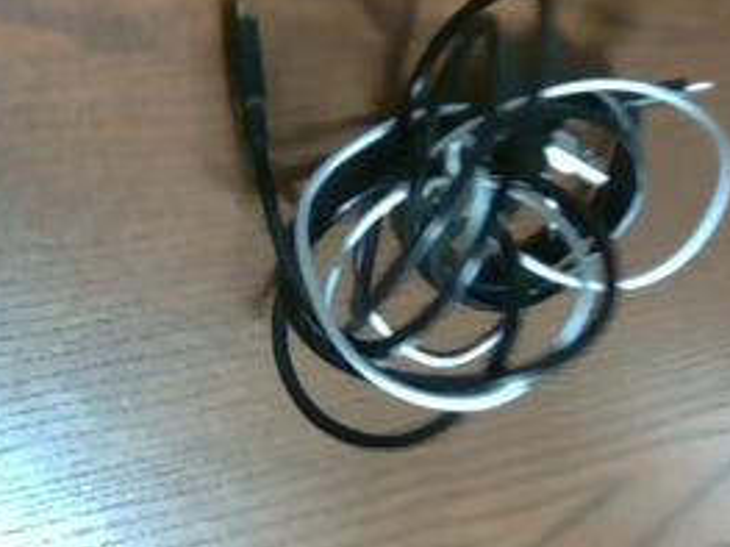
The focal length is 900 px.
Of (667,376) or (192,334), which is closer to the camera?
(192,334)

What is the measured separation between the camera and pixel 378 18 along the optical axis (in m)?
0.26

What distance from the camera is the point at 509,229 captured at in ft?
0.89

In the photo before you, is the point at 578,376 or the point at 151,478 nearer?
the point at 151,478

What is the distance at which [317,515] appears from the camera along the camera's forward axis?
0.951ft

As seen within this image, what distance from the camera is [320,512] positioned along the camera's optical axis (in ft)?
0.95

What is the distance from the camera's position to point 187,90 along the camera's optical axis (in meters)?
0.24

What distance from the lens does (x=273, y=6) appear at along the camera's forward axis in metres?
0.24

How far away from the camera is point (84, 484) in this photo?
24.4 cm

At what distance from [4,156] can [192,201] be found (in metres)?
0.05

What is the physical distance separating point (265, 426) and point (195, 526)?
3.6 cm

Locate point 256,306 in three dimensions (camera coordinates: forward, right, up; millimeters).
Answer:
(261, -31, -10)

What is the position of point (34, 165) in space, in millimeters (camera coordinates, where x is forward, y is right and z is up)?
(221, -80, 26)

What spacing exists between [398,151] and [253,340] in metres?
0.07

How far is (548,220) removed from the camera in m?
0.28

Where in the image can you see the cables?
[464,223]

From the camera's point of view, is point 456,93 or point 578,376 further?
point 578,376

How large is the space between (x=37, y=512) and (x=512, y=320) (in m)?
0.15
